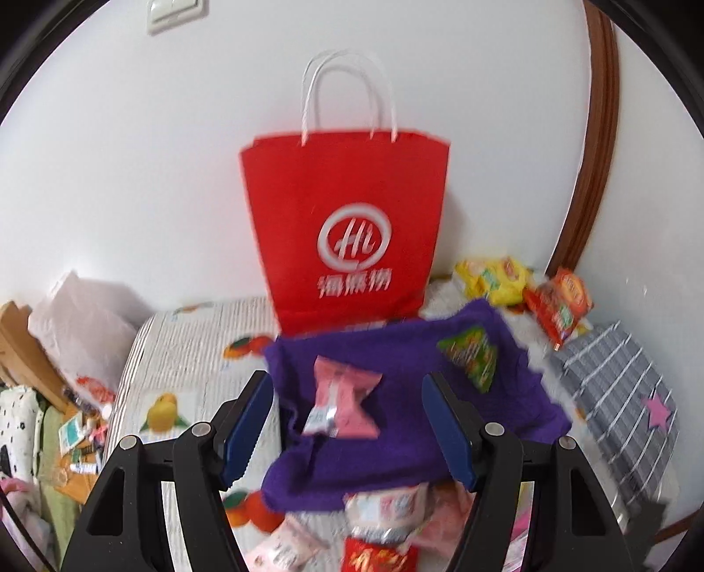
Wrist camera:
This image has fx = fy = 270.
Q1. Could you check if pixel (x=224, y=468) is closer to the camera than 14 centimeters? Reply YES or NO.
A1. YES

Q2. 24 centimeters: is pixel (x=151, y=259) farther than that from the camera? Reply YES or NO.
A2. YES

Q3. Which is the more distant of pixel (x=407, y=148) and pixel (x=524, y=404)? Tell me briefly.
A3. It's pixel (x=524, y=404).

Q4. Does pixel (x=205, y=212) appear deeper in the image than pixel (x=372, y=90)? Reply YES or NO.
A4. YES

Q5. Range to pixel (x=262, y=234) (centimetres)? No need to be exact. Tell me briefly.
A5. I'd say 28 centimeters.

